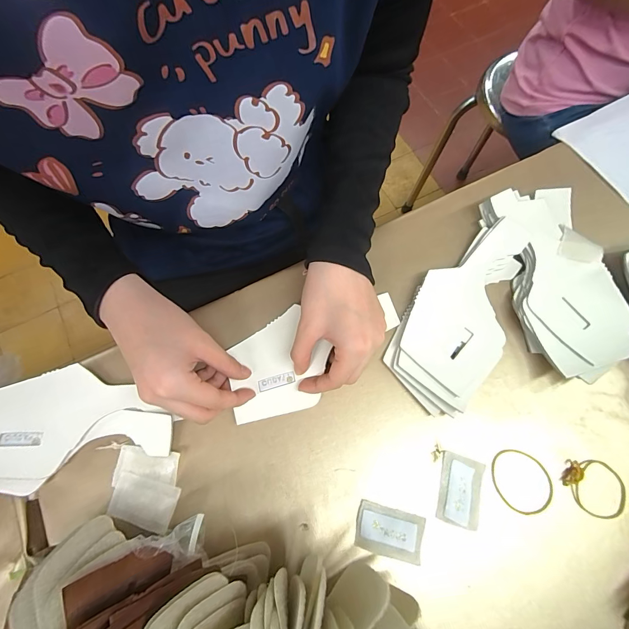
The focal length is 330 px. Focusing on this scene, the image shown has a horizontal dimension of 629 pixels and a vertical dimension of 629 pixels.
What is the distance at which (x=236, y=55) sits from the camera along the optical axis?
21.6cm

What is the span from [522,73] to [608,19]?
127 mm

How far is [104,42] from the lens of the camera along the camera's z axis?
18.3 cm

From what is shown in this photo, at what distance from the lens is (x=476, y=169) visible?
118.3 centimetres

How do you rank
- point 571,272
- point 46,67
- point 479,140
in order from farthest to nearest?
point 479,140 → point 571,272 → point 46,67

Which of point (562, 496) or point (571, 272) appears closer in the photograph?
point (562, 496)

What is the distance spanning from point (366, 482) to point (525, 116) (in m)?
0.69

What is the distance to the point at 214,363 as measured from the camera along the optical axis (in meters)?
0.28

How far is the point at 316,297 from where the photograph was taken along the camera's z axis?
27.2cm

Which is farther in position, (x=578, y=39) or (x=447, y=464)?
(x=578, y=39)

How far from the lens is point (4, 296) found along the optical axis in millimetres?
1104

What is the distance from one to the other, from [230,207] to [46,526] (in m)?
0.32

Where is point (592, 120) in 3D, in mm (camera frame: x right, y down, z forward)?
(347, -242, 418)

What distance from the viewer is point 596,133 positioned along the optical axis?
0.41 meters

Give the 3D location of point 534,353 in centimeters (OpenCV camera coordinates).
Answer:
(21.0, 3.8, 32.0)

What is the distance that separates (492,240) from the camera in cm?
34.5

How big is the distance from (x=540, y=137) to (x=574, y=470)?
22.70 inches

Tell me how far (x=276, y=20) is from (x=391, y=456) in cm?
33.0

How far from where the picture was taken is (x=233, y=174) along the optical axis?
0.29m

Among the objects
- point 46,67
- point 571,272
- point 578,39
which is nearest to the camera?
point 46,67

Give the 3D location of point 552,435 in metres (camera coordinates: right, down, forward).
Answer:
(0.212, 0.108, 0.299)

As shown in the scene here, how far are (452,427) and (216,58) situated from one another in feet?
1.10

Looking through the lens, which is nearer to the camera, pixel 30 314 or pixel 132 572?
pixel 132 572
